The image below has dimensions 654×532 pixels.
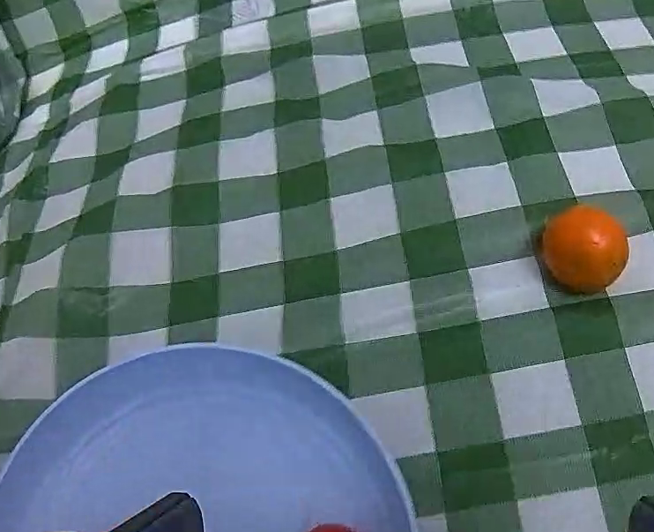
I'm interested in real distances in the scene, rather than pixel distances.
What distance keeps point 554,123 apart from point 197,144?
20.3 centimetres

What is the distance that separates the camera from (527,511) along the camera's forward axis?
0.743 feet

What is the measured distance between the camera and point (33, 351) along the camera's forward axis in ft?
1.008

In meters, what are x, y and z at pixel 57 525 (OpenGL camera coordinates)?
(-0.123, -0.110, -0.258)

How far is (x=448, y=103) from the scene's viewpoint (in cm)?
35.6

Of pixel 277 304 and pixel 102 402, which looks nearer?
pixel 102 402

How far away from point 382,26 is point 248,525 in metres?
0.310

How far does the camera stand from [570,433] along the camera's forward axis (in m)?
0.241

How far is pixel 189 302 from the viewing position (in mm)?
324

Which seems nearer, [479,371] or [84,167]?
[479,371]

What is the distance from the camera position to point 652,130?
315 mm

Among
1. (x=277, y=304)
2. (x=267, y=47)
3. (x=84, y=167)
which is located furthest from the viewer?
(x=267, y=47)

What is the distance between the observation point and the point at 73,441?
274 mm

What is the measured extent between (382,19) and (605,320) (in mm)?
249

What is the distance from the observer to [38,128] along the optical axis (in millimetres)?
441

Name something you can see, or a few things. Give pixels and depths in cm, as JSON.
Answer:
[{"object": "plate", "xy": [157, 407], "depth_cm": 27.9}, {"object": "checked cloth", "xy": [351, 195], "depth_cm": 33.7}]

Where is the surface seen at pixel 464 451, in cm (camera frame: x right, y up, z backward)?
(5.4, -7.3, -24.8)

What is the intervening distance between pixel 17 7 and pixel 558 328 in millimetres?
464
